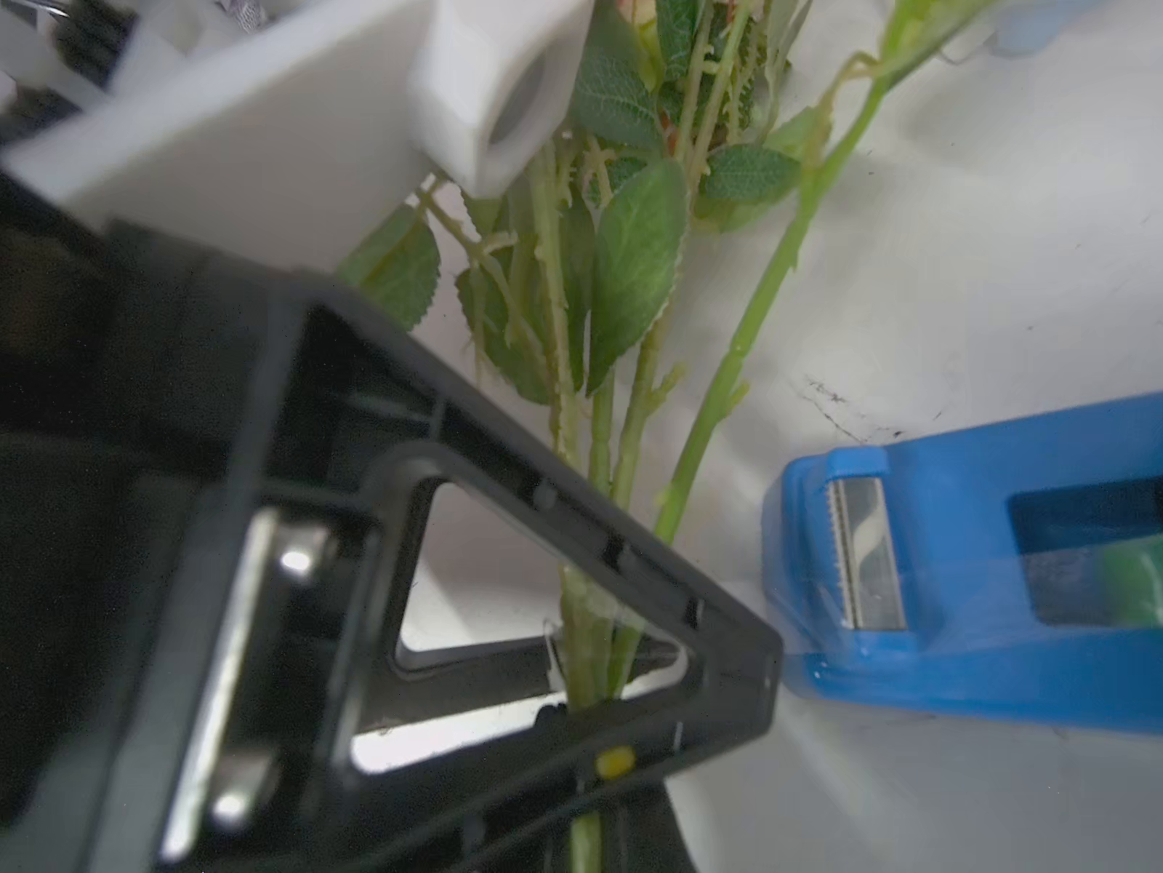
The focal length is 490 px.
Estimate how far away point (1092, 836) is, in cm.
9.4
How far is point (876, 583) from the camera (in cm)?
9.2
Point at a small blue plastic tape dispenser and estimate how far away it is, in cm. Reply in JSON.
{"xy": [996, 589], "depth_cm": 8.8}
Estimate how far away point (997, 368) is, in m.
0.126
